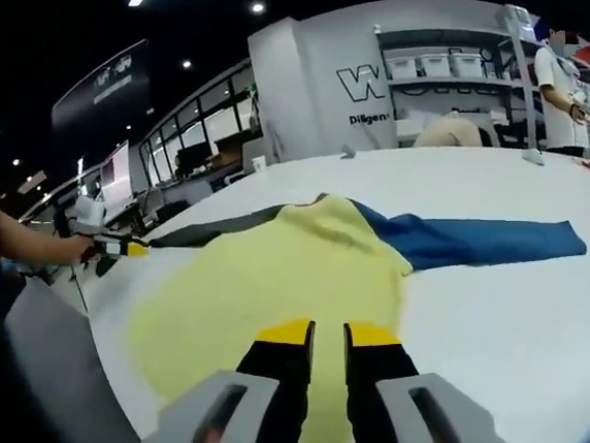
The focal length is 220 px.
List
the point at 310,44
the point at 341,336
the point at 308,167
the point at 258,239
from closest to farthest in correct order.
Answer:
the point at 341,336 → the point at 258,239 → the point at 308,167 → the point at 310,44

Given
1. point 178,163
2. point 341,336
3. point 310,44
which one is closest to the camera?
point 341,336

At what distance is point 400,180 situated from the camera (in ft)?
1.646

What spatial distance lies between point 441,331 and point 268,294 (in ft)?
0.612

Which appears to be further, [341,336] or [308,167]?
[308,167]

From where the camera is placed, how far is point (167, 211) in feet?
8.257

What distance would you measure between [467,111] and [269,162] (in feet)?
8.079

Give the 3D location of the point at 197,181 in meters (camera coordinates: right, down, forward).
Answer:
(-1.126, -0.455, 2.294)

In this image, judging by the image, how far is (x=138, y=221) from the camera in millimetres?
829

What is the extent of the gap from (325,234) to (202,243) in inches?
11.09

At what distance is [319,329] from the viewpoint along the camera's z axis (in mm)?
178

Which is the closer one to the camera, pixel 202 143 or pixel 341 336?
pixel 341 336

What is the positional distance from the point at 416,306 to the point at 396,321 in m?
0.027

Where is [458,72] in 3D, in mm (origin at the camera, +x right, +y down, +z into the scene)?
(1430, -1383, 1202)

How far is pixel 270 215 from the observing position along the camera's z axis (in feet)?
1.509

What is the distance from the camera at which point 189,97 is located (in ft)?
12.939

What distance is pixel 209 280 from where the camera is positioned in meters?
0.300

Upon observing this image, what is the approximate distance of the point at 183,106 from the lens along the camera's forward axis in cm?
421.9

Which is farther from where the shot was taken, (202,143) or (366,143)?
(202,143)

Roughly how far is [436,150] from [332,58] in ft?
7.488

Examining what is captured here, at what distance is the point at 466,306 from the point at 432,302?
36 millimetres

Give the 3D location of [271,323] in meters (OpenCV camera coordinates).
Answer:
(-0.025, 0.101, 0.199)

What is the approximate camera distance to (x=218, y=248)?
0.383m
